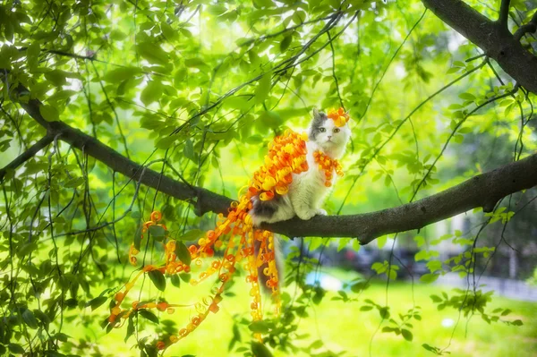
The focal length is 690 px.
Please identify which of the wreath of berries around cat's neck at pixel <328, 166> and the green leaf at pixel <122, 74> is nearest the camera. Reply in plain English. Looks like the green leaf.
